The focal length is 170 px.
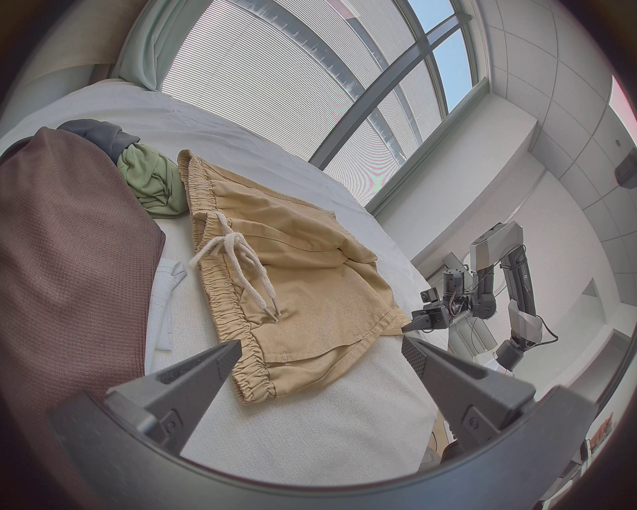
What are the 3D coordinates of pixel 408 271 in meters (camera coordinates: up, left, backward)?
(-0.078, -0.447, -0.786)

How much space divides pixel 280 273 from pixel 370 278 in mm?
234

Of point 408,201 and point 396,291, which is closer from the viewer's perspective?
point 396,291

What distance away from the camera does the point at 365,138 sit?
135.6cm

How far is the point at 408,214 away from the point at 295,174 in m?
1.710

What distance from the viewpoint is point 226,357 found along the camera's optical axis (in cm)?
7.3

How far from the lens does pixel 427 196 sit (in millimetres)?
1762

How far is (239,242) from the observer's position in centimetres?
16.3

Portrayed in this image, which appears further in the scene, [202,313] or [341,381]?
[341,381]

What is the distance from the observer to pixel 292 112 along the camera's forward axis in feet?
3.305

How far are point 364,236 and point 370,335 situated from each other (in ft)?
1.691

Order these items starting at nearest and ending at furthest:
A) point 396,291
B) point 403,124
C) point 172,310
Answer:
point 172,310
point 396,291
point 403,124

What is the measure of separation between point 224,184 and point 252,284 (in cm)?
12.7

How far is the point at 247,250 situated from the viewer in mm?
171

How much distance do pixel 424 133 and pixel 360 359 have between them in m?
2.375

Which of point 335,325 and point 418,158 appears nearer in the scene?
point 335,325

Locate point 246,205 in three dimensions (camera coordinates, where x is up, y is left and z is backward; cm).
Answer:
(6.3, 9.0, -20.0)

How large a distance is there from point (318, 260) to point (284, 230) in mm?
76

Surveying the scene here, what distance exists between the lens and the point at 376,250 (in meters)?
0.660

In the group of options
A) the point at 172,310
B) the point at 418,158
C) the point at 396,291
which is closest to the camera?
the point at 172,310

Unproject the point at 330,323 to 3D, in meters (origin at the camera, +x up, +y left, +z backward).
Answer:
(-0.092, -0.017, -0.224)

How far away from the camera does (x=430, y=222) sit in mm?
1757

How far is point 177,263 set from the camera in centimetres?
13.9
